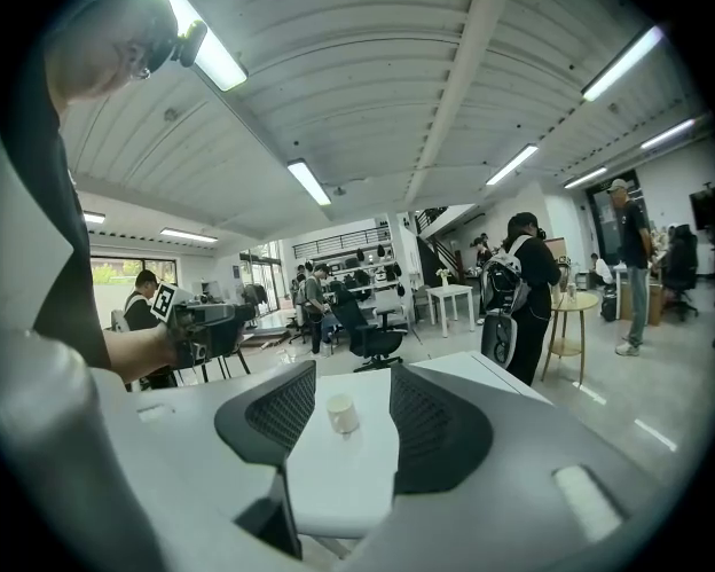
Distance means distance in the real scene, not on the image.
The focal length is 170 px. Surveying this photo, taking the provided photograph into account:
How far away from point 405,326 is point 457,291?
4.311ft

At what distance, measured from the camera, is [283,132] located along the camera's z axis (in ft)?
4.41

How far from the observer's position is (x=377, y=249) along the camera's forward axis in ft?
11.24

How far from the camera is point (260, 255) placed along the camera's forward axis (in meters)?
4.49

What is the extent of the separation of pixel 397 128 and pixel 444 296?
7.842ft

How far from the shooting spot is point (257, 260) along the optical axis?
4410mm

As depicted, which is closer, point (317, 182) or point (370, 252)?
point (317, 182)

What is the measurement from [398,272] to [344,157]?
2.18 metres

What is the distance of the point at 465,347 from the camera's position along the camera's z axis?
6.879ft

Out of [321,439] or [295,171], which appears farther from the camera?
[295,171]

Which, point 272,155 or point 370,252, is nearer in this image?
point 272,155

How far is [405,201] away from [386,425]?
13.699 feet

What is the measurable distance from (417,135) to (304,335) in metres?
4.38

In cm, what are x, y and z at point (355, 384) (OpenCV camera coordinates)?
(-0.7, 42.7, 69.6)

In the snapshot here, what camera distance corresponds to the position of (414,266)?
212.83 inches

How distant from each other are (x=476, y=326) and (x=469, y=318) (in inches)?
18.78

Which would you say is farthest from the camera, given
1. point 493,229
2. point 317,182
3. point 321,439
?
point 493,229

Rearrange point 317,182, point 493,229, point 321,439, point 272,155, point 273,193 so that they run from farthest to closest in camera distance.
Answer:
point 493,229 → point 273,193 → point 317,182 → point 272,155 → point 321,439

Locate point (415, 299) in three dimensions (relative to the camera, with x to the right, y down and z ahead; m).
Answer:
(1.298, 0.313, 3.784)

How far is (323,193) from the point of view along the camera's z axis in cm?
224.5

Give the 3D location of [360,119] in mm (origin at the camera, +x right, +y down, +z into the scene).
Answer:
(38, -1751, 1390)

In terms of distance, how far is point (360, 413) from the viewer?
1.704ft

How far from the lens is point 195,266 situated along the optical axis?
3493 mm
